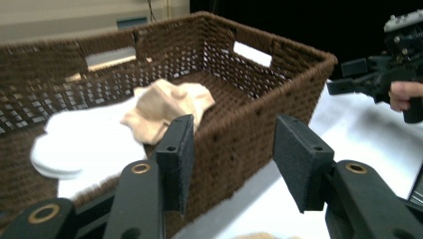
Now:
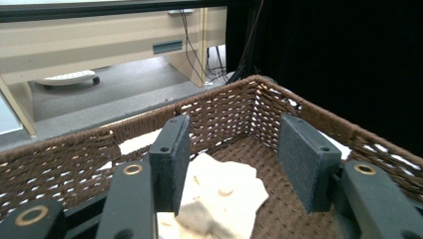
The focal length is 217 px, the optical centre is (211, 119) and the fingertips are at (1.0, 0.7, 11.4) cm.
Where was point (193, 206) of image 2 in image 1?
[149, 93]
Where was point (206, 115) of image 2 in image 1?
[161, 42]
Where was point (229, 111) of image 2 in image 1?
[182, 42]
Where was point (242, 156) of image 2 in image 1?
[196, 81]
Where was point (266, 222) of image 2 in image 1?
[213, 119]
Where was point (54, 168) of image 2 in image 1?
[28, 71]
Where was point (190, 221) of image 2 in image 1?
[148, 107]
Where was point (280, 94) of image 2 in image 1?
[222, 24]
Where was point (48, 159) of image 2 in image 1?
[24, 61]
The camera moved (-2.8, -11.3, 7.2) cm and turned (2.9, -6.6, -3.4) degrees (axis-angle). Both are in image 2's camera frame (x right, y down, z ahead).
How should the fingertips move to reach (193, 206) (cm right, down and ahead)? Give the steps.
In image 1: (149, 93)
Lens distortion: small
Corrected for the turn = (149, 93) rotated by (-2.9, 6.6, 3.4) degrees = (177, 102)
Shift in y = 102 − 206 = -104 px
Pixels from centre = 102 − 119 = -17 px
Depth = (focal length × move down − pixels from centre × move ahead) / shift = (217 × (-11.3) − (-17) × 7.2) / (-104) = (-2452.1 − (-122.4)) / (-104) = -2329.7 / (-104) = 22.4 cm
Right of the camera = (x − centre x) × depth / focal length = (193 − 211) × 22.4 / 217 = -1.9 cm
Down from the camera = (y − centre y) × depth / focal length = (206 − 119) × 22.4 / 217 = 9.0 cm
From the fingertips = (right, down, depth) − fingertips = (-1.9, 9.0, 22.4) − (1.0, 0.7, 11.4) = (-2.9, 8.3, 11.0) cm
Is that point where the fingertips would close? no
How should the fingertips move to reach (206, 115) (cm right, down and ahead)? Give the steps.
In image 1: (161, 42)
Lens distortion: small
Corrected for the turn = (161, 42) rotated by (-2.9, 6.6, 3.4) degrees = (191, 53)
Shift in y = 53 − 115 = -62 px
Pixels from centre = 53 − 119 = -66 px
Depth = (focal length × move down − pixels from centre × move ahead) / shift = (217 × (-11.3) − (-66) × 7.2) / (-62) = (-2452.1 − (-475.2)) / (-62) = -1976.9 / (-62) = 31.9 cm
Right of the camera ≈ -0.9 cm
Down from the camera ≈ -0.7 cm
From the fingertips = (right, down, depth) − fingertips = (-0.9, -0.7, 31.9) − (1.0, 0.7, 11.4) = (-1.9, -1.4, 20.5) cm
Is that point where the fingertips would close? no
